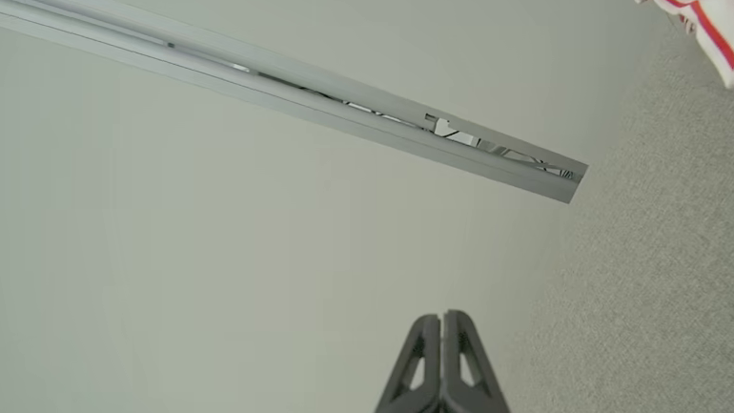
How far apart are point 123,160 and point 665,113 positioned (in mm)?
721

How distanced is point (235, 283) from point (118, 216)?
0.20 m

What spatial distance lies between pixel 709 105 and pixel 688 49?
6.3 centimetres

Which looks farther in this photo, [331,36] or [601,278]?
[331,36]

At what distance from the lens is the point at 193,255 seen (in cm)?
83.0

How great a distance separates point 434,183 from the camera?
2.413ft

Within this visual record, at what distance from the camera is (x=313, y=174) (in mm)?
759

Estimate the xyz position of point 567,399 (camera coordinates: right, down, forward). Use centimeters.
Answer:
(13.1, 12.5, 28.0)

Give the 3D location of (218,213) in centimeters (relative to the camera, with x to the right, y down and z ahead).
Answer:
(-23.4, 1.4, 80.0)

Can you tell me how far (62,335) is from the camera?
839mm

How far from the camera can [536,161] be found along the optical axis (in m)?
0.71

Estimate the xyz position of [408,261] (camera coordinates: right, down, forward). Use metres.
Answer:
(0.068, 0.091, 0.783)

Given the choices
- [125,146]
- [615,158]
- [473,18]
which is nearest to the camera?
[615,158]

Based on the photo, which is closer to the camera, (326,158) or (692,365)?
(692,365)

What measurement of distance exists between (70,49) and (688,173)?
78.3cm

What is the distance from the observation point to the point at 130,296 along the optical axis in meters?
0.82

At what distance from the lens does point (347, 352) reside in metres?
0.86

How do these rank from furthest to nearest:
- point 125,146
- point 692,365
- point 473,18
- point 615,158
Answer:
point 125,146 > point 473,18 > point 615,158 > point 692,365

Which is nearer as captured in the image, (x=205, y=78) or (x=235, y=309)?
(x=205, y=78)

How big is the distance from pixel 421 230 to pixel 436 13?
1.007 ft

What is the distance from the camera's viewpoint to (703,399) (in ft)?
0.57

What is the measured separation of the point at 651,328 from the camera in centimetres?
22.4

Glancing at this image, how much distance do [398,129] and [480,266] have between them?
0.842ft
